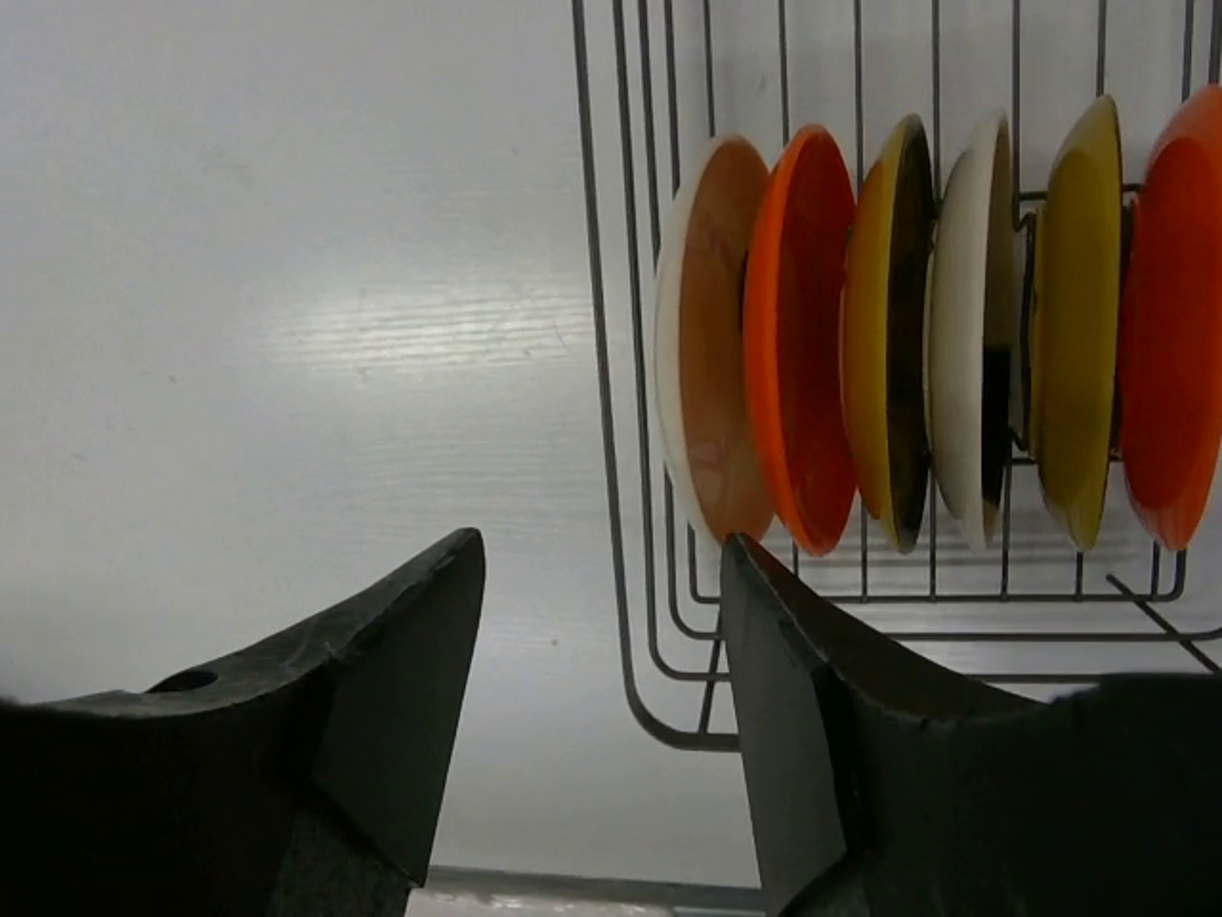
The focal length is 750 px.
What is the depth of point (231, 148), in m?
0.37
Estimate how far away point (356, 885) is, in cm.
8.5
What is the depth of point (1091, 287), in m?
0.20
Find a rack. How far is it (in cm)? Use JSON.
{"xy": [673, 593], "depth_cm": 37.1}
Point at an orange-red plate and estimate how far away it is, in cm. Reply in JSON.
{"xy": [795, 266], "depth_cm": 21.7}
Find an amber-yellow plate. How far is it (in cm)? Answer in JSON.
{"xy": [1075, 300], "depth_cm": 20.6}
